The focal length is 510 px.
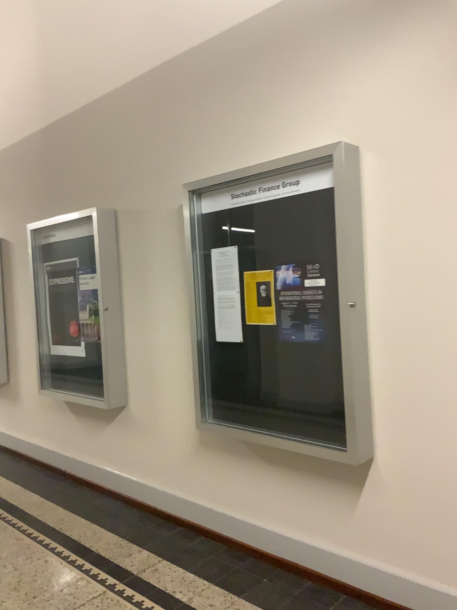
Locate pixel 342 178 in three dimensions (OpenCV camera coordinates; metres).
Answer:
(0.54, -0.56, 2.39)

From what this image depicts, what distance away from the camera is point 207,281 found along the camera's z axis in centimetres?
304

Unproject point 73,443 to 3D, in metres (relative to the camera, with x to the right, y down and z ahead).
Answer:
(-1.30, 1.22, 4.29)

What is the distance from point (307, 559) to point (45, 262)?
309cm

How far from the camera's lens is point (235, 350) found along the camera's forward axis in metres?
2.93

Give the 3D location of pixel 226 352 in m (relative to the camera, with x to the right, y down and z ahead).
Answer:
(-0.01, 0.32, 2.98)

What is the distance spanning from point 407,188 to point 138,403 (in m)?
2.41

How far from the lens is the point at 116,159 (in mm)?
3729

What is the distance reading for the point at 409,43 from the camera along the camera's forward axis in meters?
2.21

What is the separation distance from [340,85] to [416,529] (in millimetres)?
2096

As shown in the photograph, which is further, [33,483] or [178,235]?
[33,483]

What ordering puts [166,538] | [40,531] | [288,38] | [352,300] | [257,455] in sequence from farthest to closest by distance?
[40,531] > [166,538] > [257,455] > [288,38] > [352,300]

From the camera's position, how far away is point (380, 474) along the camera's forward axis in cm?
241

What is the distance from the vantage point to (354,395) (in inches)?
91.7

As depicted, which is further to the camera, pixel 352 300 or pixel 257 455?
pixel 257 455

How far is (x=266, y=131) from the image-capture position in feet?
9.07

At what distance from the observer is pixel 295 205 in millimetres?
2590

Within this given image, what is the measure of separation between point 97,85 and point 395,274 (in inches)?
109

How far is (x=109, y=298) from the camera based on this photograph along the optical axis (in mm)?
3672

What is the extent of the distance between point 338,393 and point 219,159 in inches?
59.8

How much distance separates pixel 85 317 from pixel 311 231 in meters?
2.21

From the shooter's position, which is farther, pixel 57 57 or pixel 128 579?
pixel 57 57

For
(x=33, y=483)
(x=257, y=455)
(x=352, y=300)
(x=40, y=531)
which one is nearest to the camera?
(x=352, y=300)
